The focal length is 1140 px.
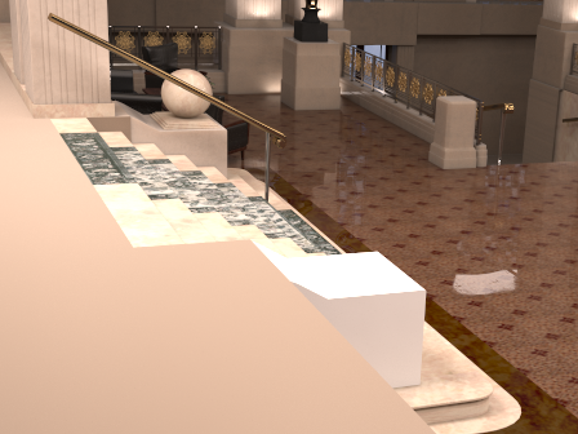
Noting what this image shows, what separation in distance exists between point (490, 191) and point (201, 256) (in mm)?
6280

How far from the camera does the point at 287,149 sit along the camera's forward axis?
47.7 feet

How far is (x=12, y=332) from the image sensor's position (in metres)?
5.99

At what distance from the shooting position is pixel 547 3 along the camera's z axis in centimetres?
2017

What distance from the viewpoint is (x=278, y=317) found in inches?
247

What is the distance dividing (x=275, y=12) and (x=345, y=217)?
7.27 metres

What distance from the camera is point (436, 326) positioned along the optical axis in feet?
28.9

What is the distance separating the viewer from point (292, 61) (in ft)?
55.7

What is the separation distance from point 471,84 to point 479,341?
19.5m

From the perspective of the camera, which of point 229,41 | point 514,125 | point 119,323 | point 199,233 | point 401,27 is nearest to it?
point 119,323

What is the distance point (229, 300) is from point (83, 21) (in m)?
5.21

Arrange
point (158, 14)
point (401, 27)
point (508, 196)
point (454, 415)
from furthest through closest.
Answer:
1. point (401, 27)
2. point (158, 14)
3. point (508, 196)
4. point (454, 415)

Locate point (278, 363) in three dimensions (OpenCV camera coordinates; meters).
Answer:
(-0.05, 0.73, 5.66)

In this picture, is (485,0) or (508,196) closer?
(508,196)

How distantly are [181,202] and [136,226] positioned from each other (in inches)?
45.8

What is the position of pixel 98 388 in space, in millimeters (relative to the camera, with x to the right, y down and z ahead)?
(-876, 795, 5355)

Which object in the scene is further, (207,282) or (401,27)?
(401,27)

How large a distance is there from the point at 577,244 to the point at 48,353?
6604 millimetres

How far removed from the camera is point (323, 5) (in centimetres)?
1837

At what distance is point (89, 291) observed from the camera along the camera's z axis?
21.7 feet

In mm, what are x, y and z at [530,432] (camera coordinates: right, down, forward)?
(1537, 1366, 7062)

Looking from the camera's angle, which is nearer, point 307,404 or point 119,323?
point 307,404

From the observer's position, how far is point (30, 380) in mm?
5430
